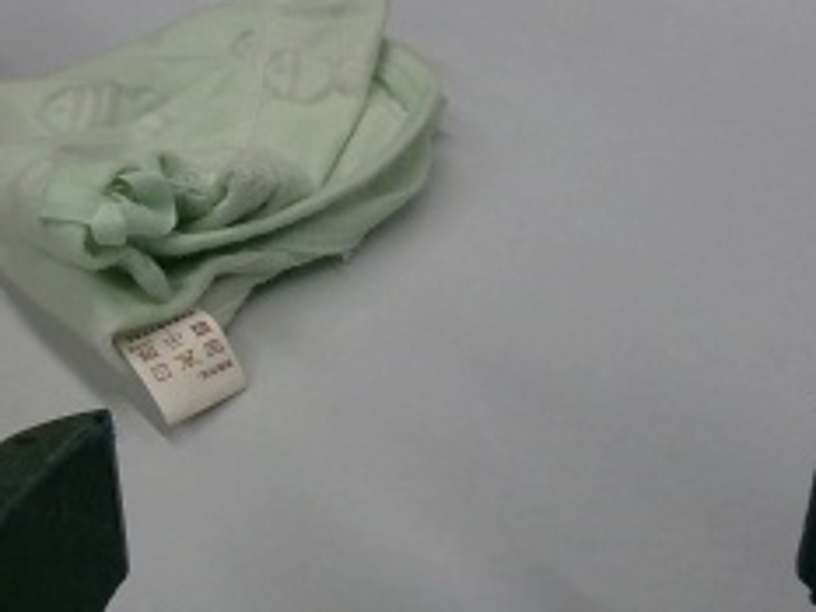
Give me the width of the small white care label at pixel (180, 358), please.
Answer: 1.9 centimeters.
